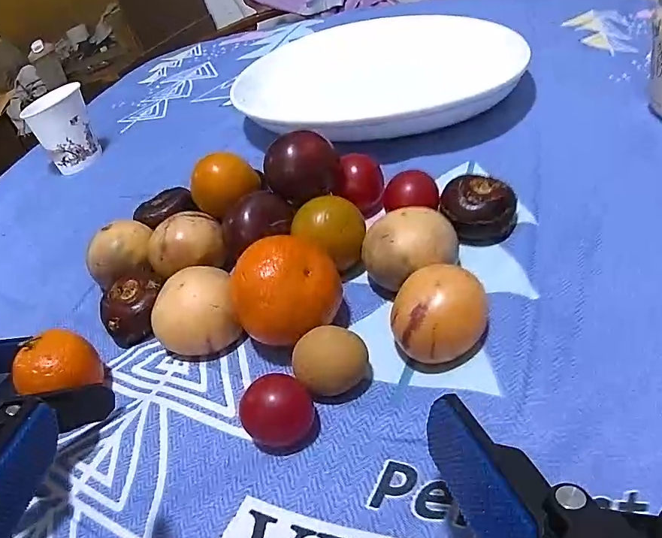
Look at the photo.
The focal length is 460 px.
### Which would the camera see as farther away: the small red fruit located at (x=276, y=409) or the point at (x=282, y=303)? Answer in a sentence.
Comparing how far the small red fruit located at (x=276, y=409) and the point at (x=282, y=303) are from the camera, the farther is the point at (x=282, y=303).

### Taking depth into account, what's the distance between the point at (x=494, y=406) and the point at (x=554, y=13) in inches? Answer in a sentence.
A straight line from the point at (x=494, y=406) to the point at (x=554, y=13) would be 21.1 inches long.

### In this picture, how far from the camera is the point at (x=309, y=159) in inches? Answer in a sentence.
The distance between the lens and the point at (x=309, y=159) is 9.1 inches.

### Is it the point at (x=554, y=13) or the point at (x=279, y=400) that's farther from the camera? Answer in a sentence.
Comparing the point at (x=279, y=400) and the point at (x=554, y=13), the more distant object is the point at (x=554, y=13).

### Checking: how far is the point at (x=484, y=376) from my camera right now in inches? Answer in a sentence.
From the viewpoint of this photo, the point at (x=484, y=376) is 6.8 inches away.

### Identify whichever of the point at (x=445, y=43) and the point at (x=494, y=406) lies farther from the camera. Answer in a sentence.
As for the point at (x=445, y=43) and the point at (x=494, y=406), the farther away is the point at (x=445, y=43).

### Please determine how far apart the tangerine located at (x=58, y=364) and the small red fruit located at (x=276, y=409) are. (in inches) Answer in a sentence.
The actual distance between the tangerine located at (x=58, y=364) and the small red fruit located at (x=276, y=409) is close to 4.2 inches.

